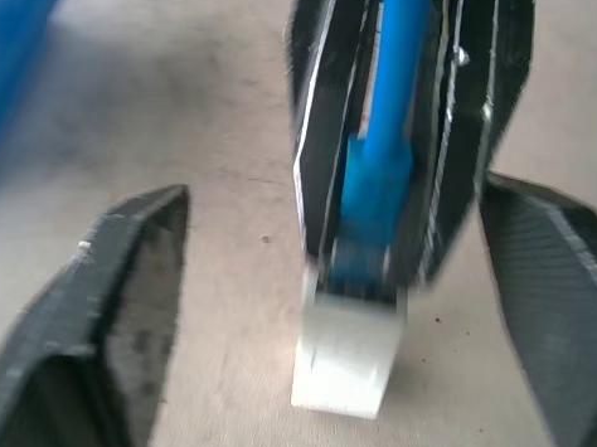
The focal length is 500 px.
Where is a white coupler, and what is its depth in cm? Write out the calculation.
Location: (348, 355)
Edge pixels: (297, 339), (394, 355)
Span in pixels = √((394 - 297)² + (355 - 339)²) = 98 px
True span ≈ 1.8 cm
Distance = focal length · true span / span in pixels = 500 · 1.8 / 98 = 9.2 cm
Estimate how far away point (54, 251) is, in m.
0.138
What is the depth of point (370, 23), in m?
0.078
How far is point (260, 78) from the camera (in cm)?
17.8
